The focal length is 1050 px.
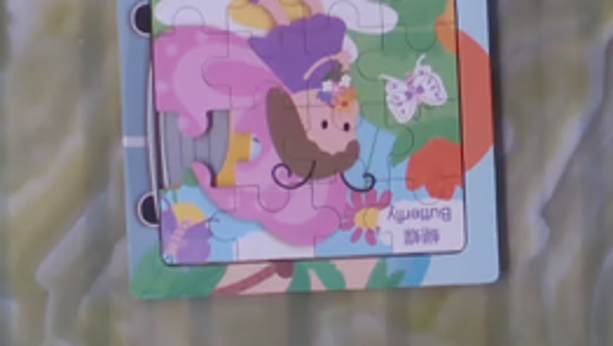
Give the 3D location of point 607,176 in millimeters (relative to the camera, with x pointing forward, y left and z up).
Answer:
(416, -121, -2)

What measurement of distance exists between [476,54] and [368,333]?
0.392 ft

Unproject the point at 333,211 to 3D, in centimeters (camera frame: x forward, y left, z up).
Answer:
(42.0, -1.1, -1.5)

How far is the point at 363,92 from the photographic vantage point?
417 millimetres

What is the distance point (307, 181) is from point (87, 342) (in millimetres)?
109

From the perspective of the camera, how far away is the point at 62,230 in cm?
43.3

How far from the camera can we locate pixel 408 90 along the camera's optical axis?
41.6 cm

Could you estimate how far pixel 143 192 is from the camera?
16.80 inches

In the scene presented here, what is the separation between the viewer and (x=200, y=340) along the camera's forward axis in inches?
16.93

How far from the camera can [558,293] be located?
41.9 cm

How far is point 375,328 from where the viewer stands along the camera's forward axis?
1.393 ft

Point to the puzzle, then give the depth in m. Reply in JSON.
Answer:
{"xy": [310, 108], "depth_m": 0.419}

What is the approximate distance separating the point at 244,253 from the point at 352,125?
67 millimetres

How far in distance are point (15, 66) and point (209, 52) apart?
78mm

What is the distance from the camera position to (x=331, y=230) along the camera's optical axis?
42.1 cm
